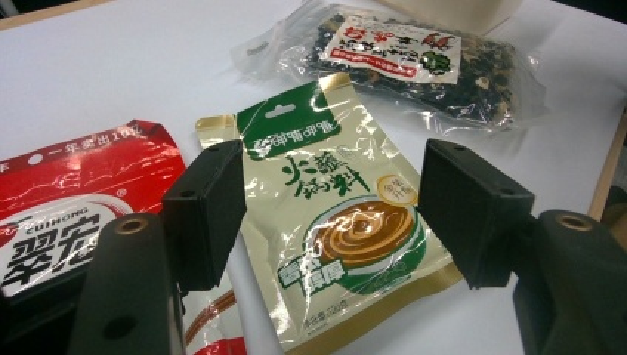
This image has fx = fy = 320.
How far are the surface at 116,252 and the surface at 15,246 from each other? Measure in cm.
Straight-line distance, the surface at 116,252 to the surface at 15,246: 15.4 cm.

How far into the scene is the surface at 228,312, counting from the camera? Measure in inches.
The depth of the surface at 228,312 is 6.1 in.

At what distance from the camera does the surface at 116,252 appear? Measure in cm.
In this image, the depth of the surface at 116,252 is roughly 6.6 cm.

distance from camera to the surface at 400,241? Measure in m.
The camera sees the surface at 400,241 at a depth of 0.176 m.

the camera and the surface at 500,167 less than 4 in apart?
no

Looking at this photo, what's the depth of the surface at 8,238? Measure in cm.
The estimated depth of the surface at 8,238 from the camera is 16.8 cm.

